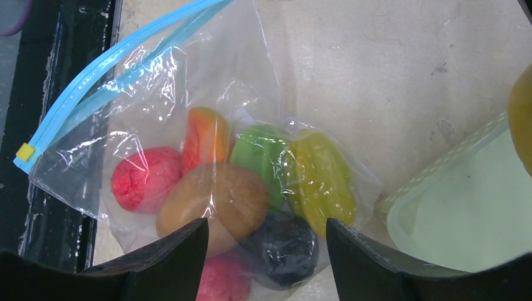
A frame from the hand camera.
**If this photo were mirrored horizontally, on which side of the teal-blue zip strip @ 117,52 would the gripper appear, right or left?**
left

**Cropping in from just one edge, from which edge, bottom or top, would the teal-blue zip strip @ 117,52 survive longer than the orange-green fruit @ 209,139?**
bottom

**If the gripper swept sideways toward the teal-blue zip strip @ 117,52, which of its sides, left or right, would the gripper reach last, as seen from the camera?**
left

